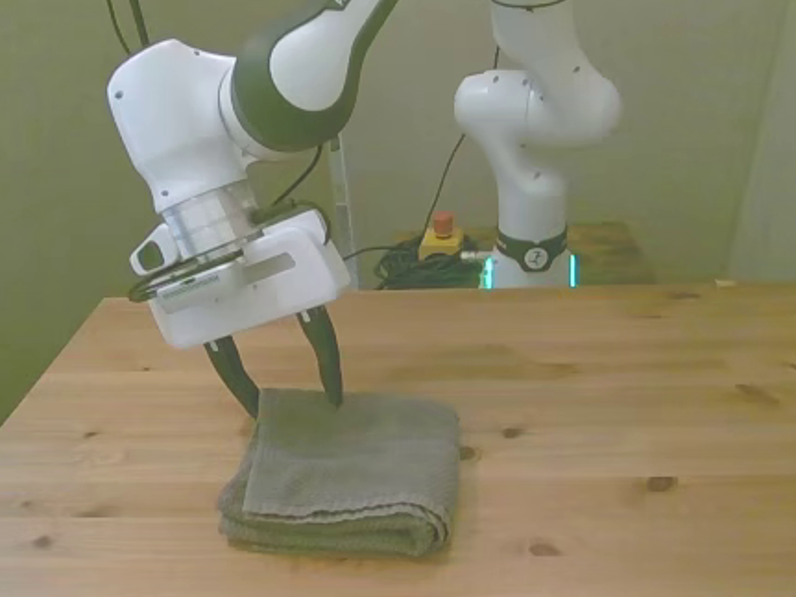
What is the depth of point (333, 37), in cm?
58.5
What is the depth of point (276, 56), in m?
0.560
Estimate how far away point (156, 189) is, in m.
0.628
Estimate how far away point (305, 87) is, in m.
0.566
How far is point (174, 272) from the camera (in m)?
0.666
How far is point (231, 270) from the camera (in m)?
0.663
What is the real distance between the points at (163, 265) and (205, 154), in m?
0.110
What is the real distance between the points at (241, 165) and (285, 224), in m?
0.077
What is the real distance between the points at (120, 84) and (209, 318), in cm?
21.4
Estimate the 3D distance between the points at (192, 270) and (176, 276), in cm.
1.6
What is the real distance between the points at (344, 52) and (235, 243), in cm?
18.8
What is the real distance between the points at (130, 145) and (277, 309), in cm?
18.5
